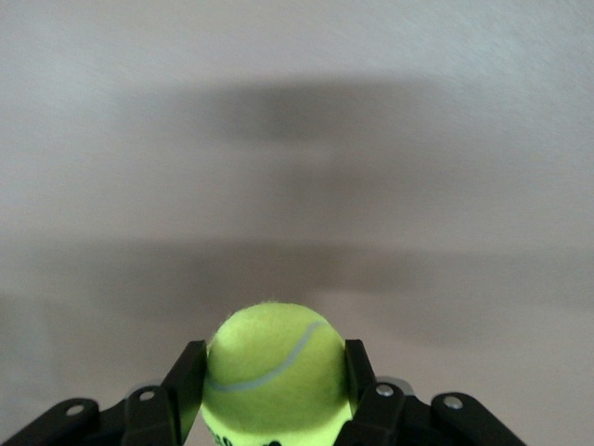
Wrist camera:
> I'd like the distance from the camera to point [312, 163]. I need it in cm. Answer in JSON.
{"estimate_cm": 21}
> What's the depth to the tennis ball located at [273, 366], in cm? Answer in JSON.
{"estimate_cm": 13}
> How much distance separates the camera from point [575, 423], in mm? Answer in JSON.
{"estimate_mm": 236}
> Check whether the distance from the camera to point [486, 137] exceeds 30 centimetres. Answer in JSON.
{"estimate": false}
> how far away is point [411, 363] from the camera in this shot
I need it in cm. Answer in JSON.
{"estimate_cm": 25}
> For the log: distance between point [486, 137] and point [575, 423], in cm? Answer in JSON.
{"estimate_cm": 20}
